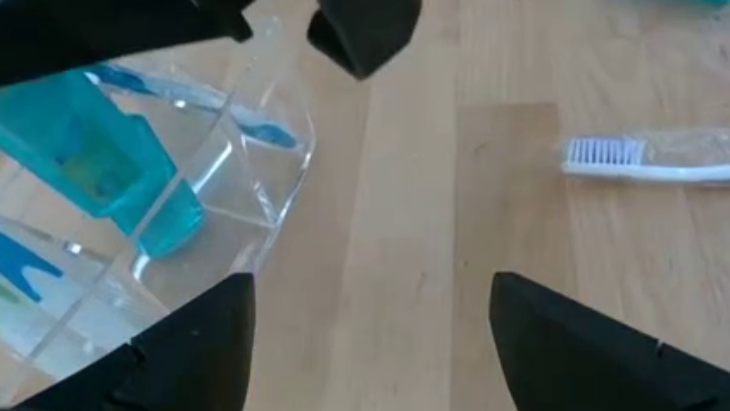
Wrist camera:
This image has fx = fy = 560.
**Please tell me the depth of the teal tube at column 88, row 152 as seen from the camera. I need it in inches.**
7.5 inches.

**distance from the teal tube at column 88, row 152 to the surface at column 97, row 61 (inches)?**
Straight line: 2.1 inches.

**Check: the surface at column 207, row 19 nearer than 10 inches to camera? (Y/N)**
Y

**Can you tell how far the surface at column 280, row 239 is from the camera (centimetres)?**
26.0 centimetres from the camera.

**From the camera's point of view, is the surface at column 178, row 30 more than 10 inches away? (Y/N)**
N

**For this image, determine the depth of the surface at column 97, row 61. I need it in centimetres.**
It's 14.8 centimetres away.

